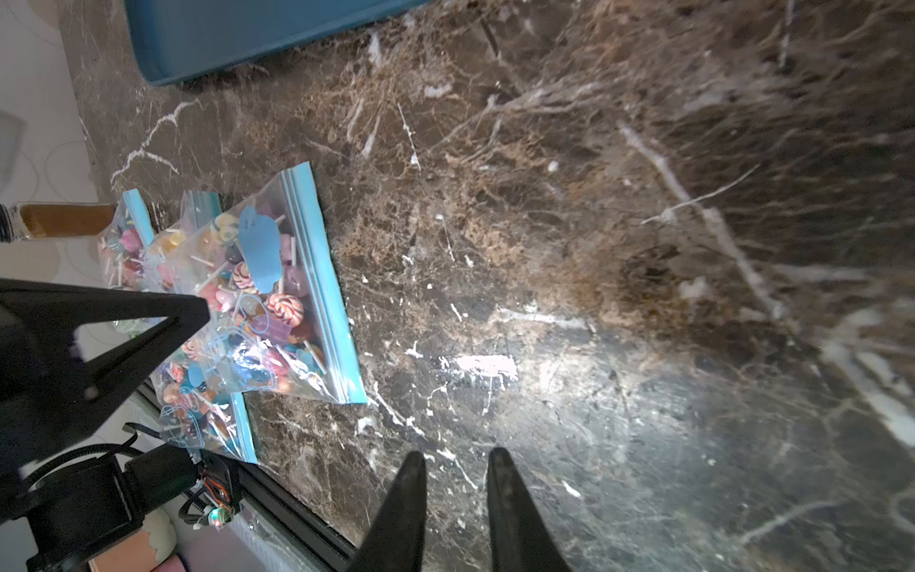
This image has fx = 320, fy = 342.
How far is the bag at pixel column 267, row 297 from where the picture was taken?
23.9 centimeters

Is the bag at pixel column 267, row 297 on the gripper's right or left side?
left

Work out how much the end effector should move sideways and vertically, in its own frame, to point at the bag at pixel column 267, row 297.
left by 14.2 centimeters and down by 2.7 centimeters

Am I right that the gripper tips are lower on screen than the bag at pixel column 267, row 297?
yes

